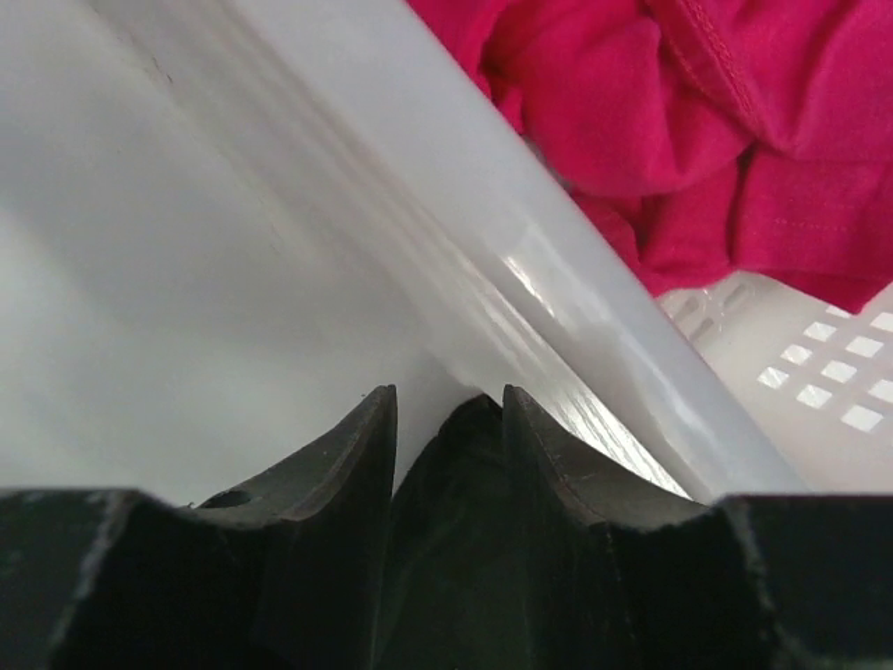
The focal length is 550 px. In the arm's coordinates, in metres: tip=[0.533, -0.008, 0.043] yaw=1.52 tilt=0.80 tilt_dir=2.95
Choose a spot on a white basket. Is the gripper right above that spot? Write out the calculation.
White basket: at (558, 265)
Spot straight below the gripper: (440, 388)
Offset right in the picture ≈ 0.003 m
Offset up in the picture ≈ 0.033 m
Picture right, in the arm's axes = (cos(yaw), sin(yaw)) = (cos(1.52), sin(1.52)) = (0.051, 0.999)
Picture up, in the arm's axes = (-sin(yaw), cos(yaw)) = (-0.999, 0.051)
Move = offset right · picture right + offset up · picture up = 0.003 · (0.051, 0.999) + 0.033 · (-0.999, 0.051) = (-0.033, 0.005) m
New position = tip + move = (0.533, -0.008) + (-0.033, 0.005) = (0.500, -0.003) m
Length of the move = √((-0.033)² + 0.005²) = 0.033 m
Lined up (within 0.02 m)? 0.033 ≥ 0.02, so no
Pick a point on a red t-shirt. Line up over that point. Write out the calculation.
Red t-shirt: at (726, 126)
Spot straight below the gripper: (440, 388)
Offset right in the picture ≈ 0.071 m
Offset up in the picture ≈ 0.072 m
Picture right, in the arm's axes = (cos(yaw), sin(yaw)) = (cos(1.52), sin(1.52)) = (0.051, 0.999)
Picture up, in the arm's axes = (-sin(yaw), cos(yaw)) = (-0.999, 0.051)
Move = offset right · picture right + offset up · picture up = 0.071 · (0.051, 0.999) + 0.072 · (-0.999, 0.051) = (-0.068, 0.075) m
New position = tip + move = (0.533, -0.008) + (-0.068, 0.075) = (0.465, 0.067) m
Length of the move = √((-0.068)² + 0.075²) = 0.101 m
Lined up before the move (within 0.02 m)? 0.101 ≥ 0.02, so no
